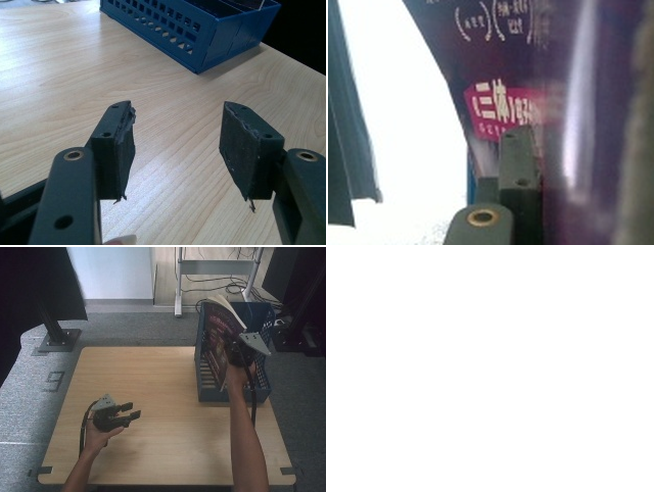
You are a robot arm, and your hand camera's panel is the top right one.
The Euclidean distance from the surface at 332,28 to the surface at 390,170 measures 0.72 m.
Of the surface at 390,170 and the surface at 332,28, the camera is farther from the surface at 390,170.
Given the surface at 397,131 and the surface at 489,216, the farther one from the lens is the surface at 397,131.
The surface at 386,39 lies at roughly 1.77 m from the camera.
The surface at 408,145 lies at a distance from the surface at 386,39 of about 0.51 m.
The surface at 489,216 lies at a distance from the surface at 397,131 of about 1.88 m.
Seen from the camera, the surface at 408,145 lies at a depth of 1.91 m.
